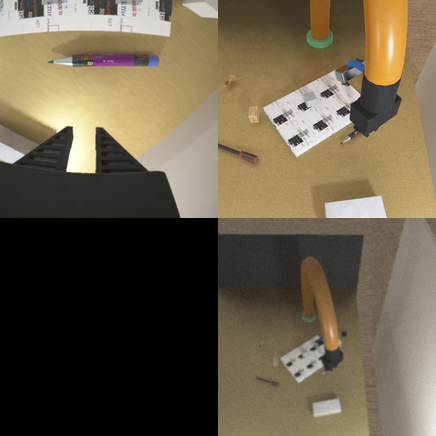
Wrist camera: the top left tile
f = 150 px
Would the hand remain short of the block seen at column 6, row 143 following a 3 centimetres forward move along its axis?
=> Yes.
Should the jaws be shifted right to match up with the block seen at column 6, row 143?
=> No.
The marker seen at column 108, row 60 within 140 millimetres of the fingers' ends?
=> Yes.
